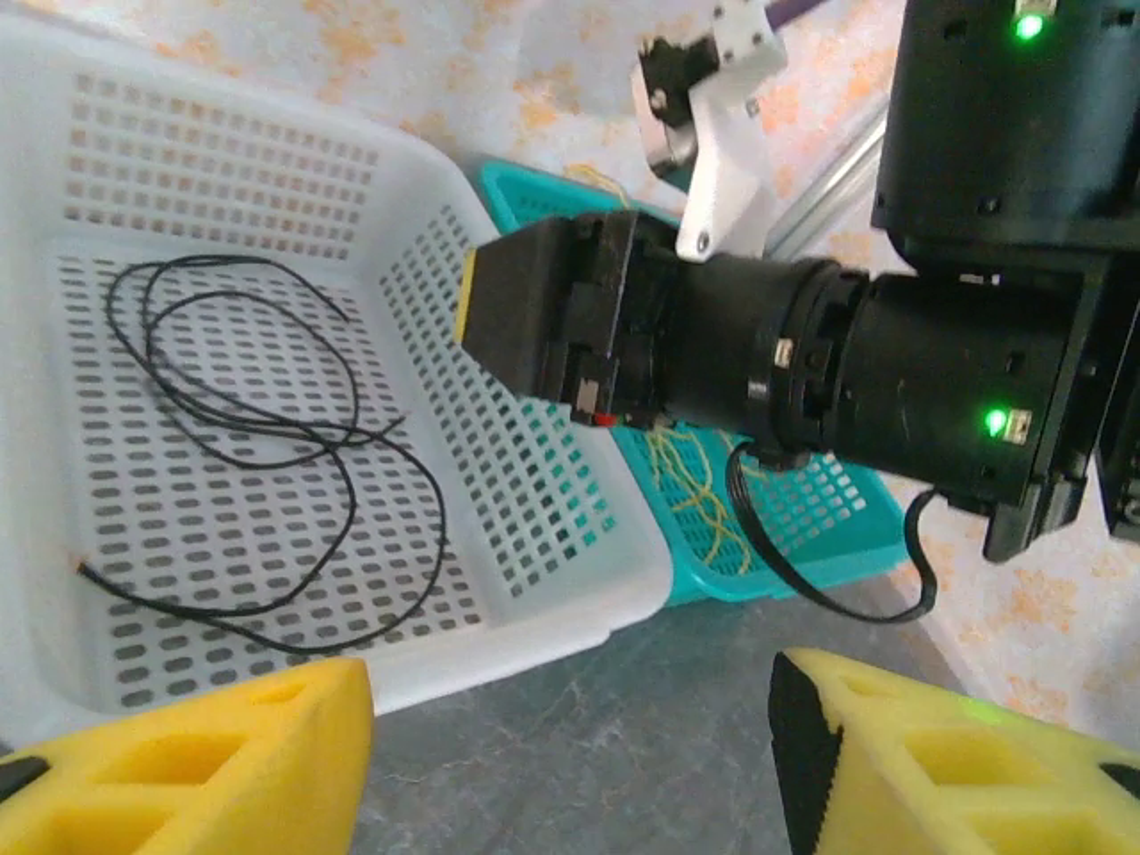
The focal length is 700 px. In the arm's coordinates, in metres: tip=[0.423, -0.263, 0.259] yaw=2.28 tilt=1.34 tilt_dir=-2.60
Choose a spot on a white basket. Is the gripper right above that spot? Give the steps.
White basket: at (139, 159)
Where the gripper would land: below the picture
Offset right in the picture ≈ -0.166 m
Offset up in the picture ≈ 0.332 m
Picture right, in the arm's axes = (cos(yaw), sin(yaw)) = (cos(2.28), sin(2.28)) = (-0.651, 0.759)
Picture up, in the arm's axes = (-sin(yaw), cos(yaw)) = (-0.759, -0.651)
Move = offset right * picture right + offset up * picture up = -0.166 * (-0.651, 0.759) + 0.332 * (-0.759, -0.651) = (-0.144, -0.342) m
New position = tip + move = (0.423, -0.263) + (-0.144, -0.342) = (0.279, -0.605) m
Length of the move = sqrt((-0.144)^2 + (-0.342)^2) = 0.371 m
Lined up (within 0.02 m)? 0.371 >= 0.02, so no
